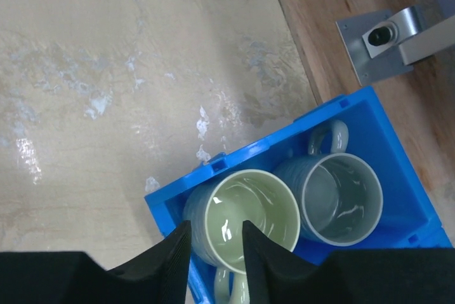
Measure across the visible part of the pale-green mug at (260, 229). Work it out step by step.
True size: about 10.0 cm
Endpoints: (196, 253), (299, 216)
Apparent size = sqrt((299 - 196)^2 + (253 - 216)^2) = 109 px
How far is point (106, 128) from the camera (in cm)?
31.5
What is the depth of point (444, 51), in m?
0.432
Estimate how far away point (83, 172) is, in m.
0.304
